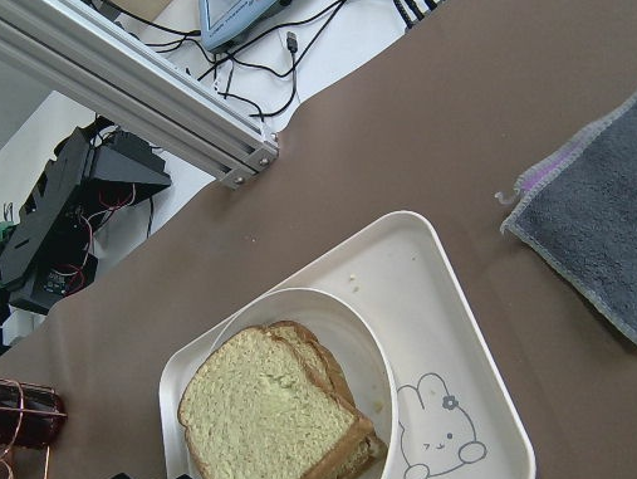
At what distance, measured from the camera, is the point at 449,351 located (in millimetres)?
390

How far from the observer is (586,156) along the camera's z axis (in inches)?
14.49

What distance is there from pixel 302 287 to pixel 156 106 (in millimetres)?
191

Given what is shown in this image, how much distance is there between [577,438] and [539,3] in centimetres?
30.6

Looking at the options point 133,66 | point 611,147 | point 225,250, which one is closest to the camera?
point 611,147

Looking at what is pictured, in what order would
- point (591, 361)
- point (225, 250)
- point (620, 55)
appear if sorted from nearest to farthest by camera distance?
point (591, 361), point (620, 55), point (225, 250)

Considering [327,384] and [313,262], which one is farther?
[313,262]

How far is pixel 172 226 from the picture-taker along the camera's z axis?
0.636 meters

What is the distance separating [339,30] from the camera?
0.729 meters

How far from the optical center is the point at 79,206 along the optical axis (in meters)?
0.843

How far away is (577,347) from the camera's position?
34.5 cm

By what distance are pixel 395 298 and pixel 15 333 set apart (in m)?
0.804

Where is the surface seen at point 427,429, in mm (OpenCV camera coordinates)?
(72, 125, 381)

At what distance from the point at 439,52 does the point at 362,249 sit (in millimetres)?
174

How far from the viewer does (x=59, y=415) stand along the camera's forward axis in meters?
0.639

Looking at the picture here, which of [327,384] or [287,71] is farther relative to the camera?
[287,71]

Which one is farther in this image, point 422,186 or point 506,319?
point 422,186

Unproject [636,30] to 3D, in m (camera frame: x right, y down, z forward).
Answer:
(0.204, -0.134, 0.387)

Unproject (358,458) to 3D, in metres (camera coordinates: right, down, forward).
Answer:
(0.027, 0.145, 0.381)

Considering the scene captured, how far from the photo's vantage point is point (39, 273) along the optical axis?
82.2cm

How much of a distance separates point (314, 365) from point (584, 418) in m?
0.178

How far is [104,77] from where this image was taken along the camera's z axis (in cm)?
44.2

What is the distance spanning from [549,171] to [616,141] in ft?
0.132
